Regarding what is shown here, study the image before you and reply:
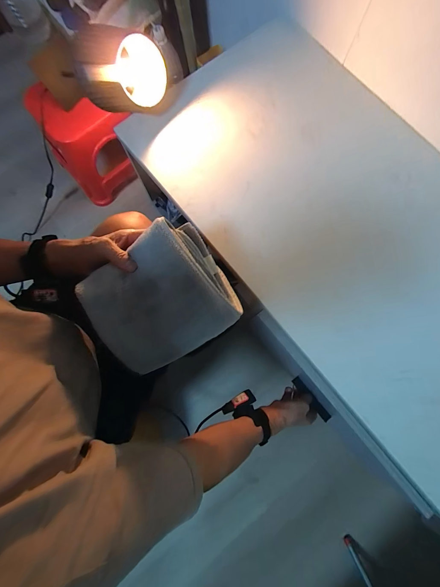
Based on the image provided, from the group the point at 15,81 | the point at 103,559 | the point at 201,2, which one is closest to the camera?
the point at 103,559

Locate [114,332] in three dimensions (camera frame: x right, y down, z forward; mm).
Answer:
(-145, 54, 354)

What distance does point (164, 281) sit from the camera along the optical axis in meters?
0.34

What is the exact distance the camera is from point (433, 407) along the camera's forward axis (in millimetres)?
455

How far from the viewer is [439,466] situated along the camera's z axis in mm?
437

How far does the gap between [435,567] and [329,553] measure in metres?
0.56

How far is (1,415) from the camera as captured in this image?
206 mm

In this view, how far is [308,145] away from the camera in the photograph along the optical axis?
53.0 centimetres

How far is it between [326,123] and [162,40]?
58.3 centimetres

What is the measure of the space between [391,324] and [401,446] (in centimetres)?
21.4

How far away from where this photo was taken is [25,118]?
1.00m

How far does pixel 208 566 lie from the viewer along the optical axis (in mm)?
801

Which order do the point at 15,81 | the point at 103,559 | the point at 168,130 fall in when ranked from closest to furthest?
1. the point at 103,559
2. the point at 168,130
3. the point at 15,81

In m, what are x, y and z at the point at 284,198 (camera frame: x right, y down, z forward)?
(0.132, -0.195, 0.526)

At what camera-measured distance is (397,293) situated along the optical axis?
1.644 feet

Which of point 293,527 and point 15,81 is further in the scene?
point 15,81

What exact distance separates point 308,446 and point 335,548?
0.30 m

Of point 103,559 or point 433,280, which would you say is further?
point 433,280

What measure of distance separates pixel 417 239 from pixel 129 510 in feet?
2.06

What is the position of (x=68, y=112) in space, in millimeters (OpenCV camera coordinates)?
(-440, -525, 744)

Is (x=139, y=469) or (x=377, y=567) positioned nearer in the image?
(x=139, y=469)

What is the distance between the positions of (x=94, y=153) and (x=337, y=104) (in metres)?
0.69

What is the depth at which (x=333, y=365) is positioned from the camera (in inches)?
19.76
